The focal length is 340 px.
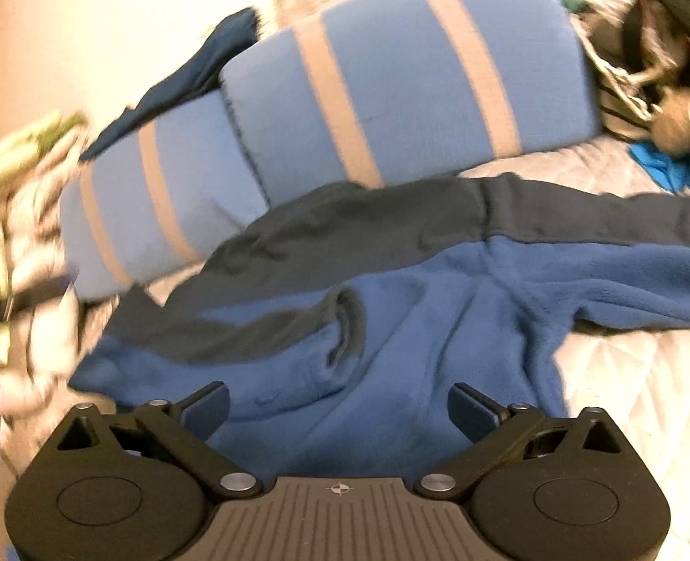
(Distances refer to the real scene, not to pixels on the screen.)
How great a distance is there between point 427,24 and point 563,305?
0.441 m

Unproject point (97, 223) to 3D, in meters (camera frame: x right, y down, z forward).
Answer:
(-0.581, -0.144, 0.635)

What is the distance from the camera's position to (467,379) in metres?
0.199

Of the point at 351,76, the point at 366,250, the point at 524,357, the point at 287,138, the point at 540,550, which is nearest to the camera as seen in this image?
the point at 540,550

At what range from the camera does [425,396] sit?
0.209m

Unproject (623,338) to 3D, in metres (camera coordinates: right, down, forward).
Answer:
(0.209, 0.039, 0.187)

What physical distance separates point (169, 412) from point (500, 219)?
0.337 meters

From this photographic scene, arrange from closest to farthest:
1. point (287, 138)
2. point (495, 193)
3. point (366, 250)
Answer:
point (495, 193), point (366, 250), point (287, 138)

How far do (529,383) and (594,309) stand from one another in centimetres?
7.3

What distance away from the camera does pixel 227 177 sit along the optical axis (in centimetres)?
57.5

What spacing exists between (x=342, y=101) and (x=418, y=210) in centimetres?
22.5

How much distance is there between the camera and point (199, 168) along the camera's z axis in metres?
0.573

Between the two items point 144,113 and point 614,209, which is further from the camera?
point 144,113

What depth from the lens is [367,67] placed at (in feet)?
1.437

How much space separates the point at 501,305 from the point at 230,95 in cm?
55.6

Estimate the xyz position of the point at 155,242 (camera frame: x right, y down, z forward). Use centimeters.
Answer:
(-40.3, -8.6, 63.9)

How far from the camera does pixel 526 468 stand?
5.5cm

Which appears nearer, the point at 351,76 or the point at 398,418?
the point at 398,418

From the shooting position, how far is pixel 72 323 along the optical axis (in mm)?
641

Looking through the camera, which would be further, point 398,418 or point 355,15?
point 355,15

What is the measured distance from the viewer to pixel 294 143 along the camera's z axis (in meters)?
0.517

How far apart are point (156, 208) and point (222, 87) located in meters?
0.280

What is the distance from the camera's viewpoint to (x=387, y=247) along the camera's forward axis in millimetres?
393
